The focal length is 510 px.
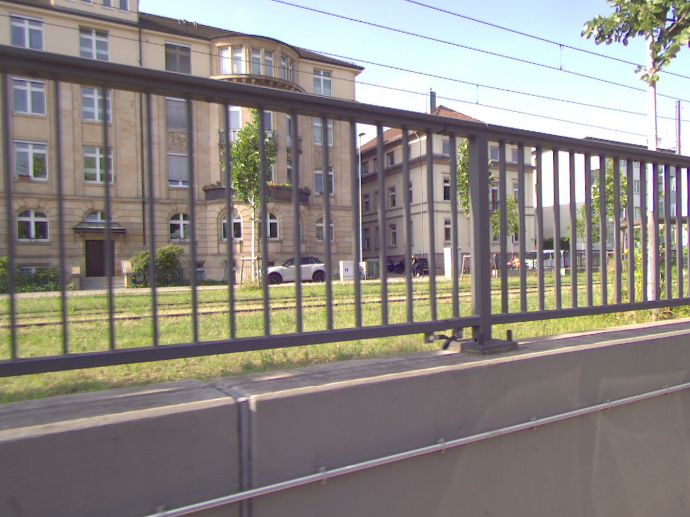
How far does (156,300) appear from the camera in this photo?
1129 cm

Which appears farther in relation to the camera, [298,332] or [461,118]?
[298,332]

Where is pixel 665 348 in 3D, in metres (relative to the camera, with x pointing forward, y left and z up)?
(2.69, -1.73, -0.47)

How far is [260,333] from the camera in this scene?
5080 mm

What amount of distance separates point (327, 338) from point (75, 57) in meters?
3.44

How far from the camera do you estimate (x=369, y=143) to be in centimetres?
206

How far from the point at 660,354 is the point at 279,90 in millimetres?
2363

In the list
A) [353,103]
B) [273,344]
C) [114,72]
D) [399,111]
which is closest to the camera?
[114,72]

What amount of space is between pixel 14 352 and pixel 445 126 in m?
4.08

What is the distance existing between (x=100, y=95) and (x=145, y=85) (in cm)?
14

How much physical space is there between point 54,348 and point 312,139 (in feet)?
11.6

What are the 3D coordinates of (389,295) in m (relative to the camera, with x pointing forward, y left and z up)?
(11.04, -0.97, -0.78)

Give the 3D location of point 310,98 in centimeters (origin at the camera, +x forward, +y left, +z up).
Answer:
(190, 12, 56)

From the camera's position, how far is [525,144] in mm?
2527

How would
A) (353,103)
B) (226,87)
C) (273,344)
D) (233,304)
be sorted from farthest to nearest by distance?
(233,304) > (273,344) > (353,103) > (226,87)

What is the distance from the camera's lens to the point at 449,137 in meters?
2.24

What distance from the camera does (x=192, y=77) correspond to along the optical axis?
66.6 inches

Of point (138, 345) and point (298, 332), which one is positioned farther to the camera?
point (298, 332)

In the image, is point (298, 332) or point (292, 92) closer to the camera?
point (292, 92)

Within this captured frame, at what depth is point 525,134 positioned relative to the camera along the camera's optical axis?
95.2 inches

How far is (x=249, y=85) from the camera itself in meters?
1.81

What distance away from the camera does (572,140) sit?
260 centimetres

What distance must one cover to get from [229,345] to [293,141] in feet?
9.45
